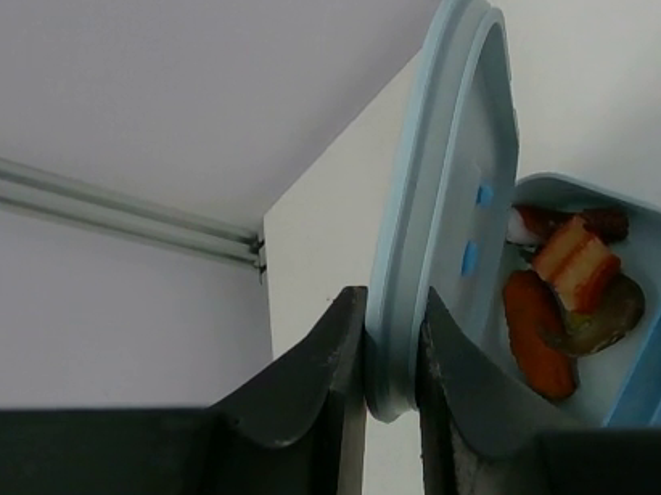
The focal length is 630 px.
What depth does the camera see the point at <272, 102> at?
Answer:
51.7 centimeters.
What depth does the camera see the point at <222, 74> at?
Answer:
49.1 centimeters.
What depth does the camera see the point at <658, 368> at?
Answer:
23.4 centimeters.
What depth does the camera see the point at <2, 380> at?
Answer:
48.0 centimeters.
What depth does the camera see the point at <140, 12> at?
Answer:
43.9 centimeters.
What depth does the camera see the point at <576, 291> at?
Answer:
26.8 centimeters.
